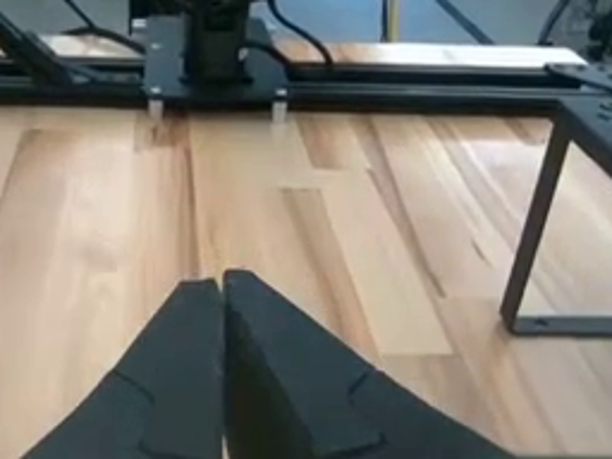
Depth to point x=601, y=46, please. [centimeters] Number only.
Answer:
284
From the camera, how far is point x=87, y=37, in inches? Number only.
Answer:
31
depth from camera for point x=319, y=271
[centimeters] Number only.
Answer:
50
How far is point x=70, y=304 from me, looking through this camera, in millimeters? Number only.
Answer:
437
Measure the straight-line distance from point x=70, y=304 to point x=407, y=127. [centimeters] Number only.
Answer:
36
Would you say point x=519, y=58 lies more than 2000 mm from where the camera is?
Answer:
no
